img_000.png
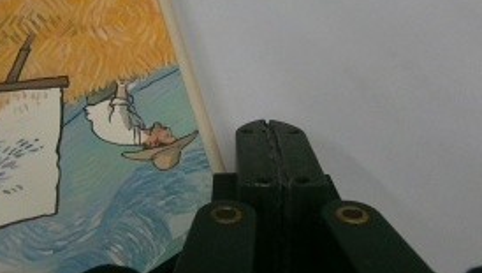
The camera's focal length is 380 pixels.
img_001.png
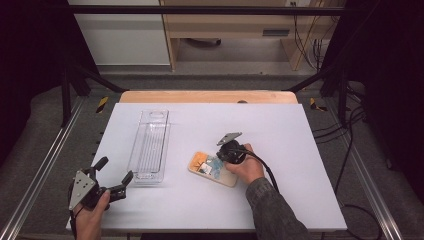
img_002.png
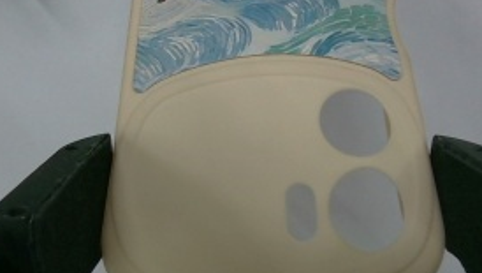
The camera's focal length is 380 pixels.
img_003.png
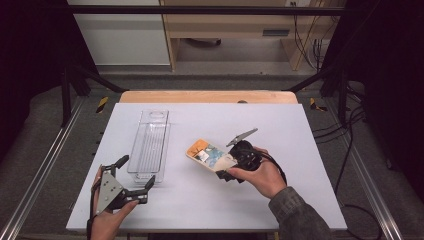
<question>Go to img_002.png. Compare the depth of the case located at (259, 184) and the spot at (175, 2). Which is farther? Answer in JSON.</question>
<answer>{"value": "spot at (175, 2)"}</answer>
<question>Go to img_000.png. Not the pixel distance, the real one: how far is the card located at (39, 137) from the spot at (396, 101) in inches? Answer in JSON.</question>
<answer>{"value_in": 4}</answer>
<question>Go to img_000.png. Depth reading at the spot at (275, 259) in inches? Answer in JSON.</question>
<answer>{"value_in": 3}</answer>
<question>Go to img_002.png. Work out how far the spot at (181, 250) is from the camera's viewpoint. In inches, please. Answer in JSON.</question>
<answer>{"value_in": 3}</answer>
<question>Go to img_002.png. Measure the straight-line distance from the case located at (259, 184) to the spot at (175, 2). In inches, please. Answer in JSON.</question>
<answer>{"value_in": 2}</answer>
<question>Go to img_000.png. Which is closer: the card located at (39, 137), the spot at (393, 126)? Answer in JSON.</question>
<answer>{"value": "card located at (39, 137)"}</answer>
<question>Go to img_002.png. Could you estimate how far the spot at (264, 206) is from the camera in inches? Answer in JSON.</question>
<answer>{"value_in": 3}</answer>
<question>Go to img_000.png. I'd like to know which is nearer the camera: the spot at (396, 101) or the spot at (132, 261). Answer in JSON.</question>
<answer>{"value": "spot at (132, 261)"}</answer>
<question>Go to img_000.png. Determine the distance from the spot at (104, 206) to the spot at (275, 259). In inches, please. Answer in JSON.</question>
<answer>{"value_in": 2}</answer>
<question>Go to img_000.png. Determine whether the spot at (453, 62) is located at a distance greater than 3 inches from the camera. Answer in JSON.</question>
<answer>{"value": true}</answer>
